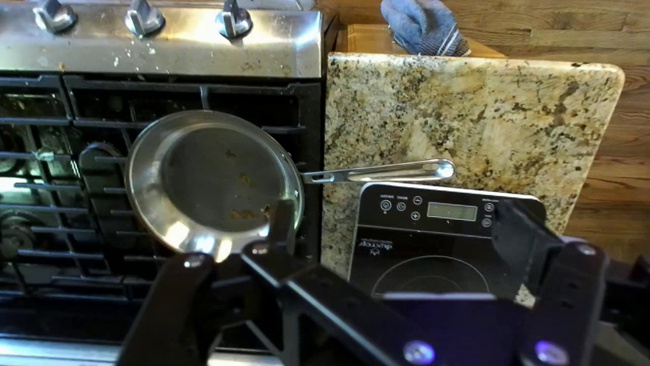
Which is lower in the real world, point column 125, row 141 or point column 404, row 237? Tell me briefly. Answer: It's point column 125, row 141.
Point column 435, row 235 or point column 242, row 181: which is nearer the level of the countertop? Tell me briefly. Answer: Point column 242, row 181 is lower.
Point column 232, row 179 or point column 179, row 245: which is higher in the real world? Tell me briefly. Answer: It's point column 179, row 245.
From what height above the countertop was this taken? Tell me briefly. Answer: The camera is at 54.9 cm.
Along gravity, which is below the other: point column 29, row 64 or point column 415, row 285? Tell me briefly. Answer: Point column 29, row 64 is lower.
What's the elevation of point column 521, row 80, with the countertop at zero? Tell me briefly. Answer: Its height is 0.0 cm.
